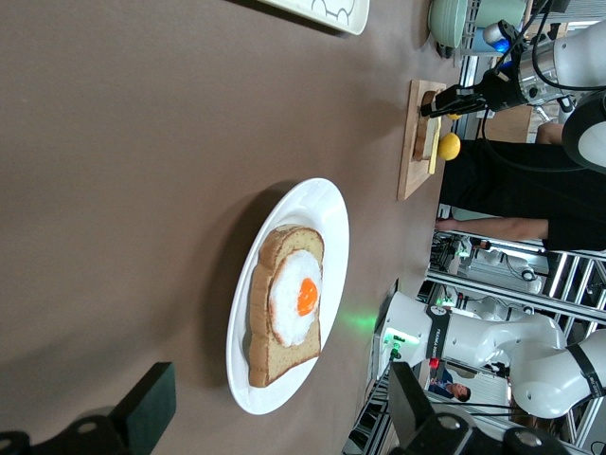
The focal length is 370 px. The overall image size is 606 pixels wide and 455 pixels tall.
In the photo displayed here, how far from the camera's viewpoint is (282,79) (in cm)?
30.7

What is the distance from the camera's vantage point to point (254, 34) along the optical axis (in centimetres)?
26.3

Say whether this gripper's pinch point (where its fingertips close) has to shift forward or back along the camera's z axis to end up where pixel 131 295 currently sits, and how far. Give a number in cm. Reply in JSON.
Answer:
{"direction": "forward", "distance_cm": 4.7}

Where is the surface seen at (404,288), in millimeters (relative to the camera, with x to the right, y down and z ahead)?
(296, 171, 1100)

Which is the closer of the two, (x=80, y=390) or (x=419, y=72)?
(x=80, y=390)

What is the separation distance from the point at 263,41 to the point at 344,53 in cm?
15.9

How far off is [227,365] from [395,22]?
20.86 inches

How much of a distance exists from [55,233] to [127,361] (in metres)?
0.093

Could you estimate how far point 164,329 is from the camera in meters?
0.241

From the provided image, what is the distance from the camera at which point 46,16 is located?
0.147 meters

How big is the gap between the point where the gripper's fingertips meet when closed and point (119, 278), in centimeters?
10.7

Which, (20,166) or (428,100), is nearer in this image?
(20,166)

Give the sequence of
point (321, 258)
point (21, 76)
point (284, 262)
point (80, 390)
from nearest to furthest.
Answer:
point (21, 76)
point (80, 390)
point (284, 262)
point (321, 258)

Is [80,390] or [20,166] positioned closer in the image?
[20,166]

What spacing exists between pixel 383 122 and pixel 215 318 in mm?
432

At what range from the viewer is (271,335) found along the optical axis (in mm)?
313

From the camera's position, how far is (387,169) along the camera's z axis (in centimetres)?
67.0

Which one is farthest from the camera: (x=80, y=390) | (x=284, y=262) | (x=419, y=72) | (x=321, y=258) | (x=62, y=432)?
(x=419, y=72)

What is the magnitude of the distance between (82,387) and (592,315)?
1.694 m

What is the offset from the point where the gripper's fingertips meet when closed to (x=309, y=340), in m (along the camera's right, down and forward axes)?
(0.014, 0.050, 0.214)

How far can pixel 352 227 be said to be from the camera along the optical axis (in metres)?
0.552

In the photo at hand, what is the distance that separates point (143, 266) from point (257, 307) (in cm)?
11.5

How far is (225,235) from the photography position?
0.281 metres

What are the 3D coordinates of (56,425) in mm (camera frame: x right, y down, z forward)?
(-127, 98, 185)

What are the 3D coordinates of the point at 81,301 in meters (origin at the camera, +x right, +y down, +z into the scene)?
(-0.114, 0.036, 0.185)

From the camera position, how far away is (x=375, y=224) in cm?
66.2

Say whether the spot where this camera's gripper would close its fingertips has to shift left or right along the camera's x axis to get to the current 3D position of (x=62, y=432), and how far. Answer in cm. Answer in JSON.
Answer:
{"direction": "left", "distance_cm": 5.8}
